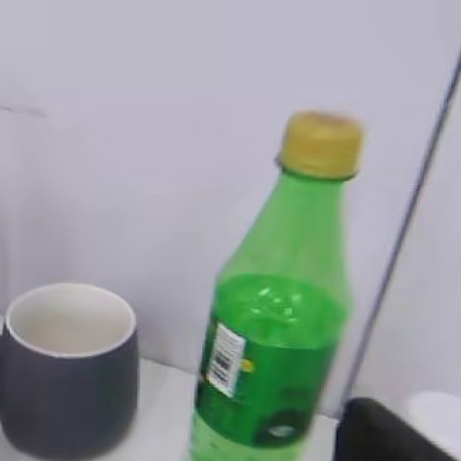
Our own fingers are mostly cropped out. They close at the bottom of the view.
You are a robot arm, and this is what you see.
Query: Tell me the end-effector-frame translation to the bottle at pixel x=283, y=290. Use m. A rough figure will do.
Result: right 0.06 meters; down 0.04 meters; forward 0.16 meters
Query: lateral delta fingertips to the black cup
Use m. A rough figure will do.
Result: left 0.04 meters
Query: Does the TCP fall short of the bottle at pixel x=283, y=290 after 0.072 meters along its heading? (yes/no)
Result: yes
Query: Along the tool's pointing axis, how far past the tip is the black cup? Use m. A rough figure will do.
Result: 0.24 meters
